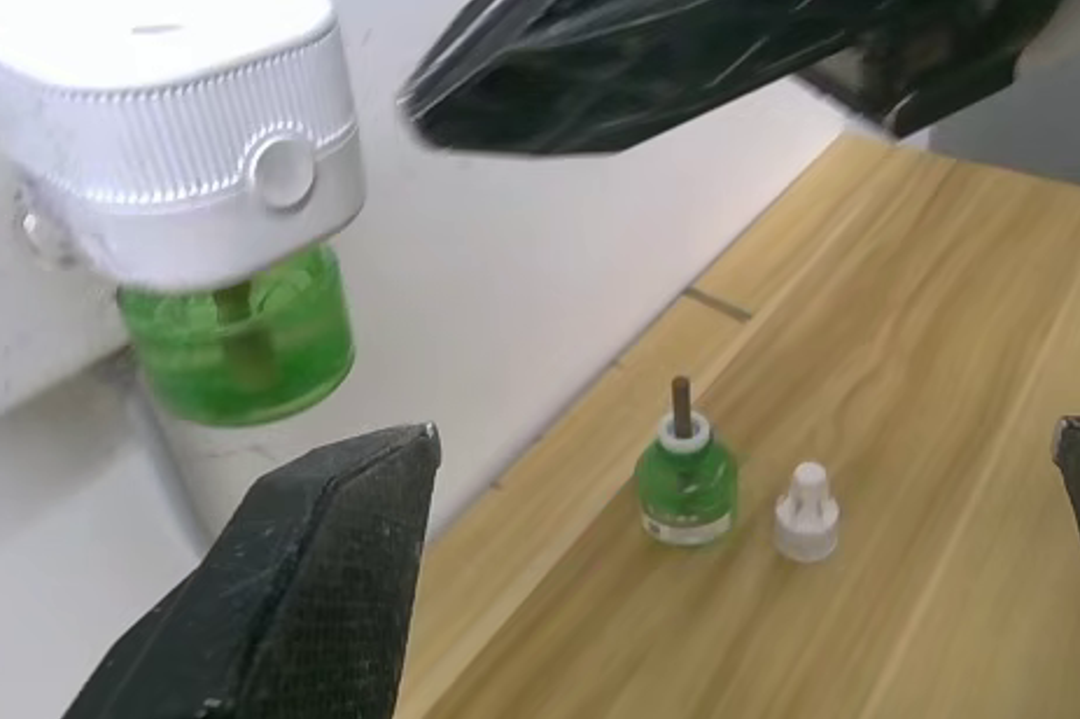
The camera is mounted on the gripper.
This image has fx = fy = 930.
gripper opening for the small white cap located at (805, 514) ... 3 centimetres
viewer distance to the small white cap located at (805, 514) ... 39 centimetres
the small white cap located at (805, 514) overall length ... 4 centimetres
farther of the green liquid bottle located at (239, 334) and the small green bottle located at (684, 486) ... the small green bottle
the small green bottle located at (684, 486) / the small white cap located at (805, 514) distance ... 5 centimetres
